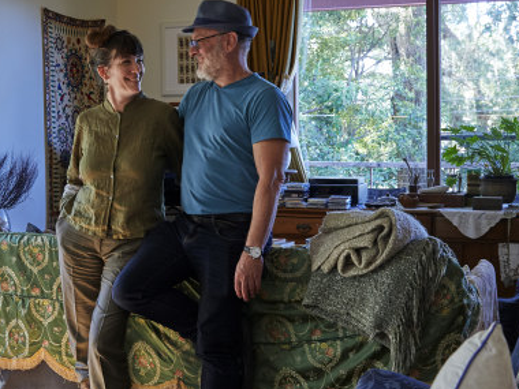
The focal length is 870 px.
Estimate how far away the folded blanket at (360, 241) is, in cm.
280.1
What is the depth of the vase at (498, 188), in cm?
571.5
